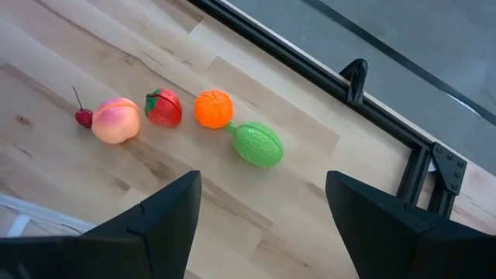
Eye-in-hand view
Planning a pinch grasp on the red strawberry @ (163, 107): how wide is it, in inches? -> Around 1.7 in
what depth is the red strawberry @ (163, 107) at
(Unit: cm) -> Around 30.4 cm
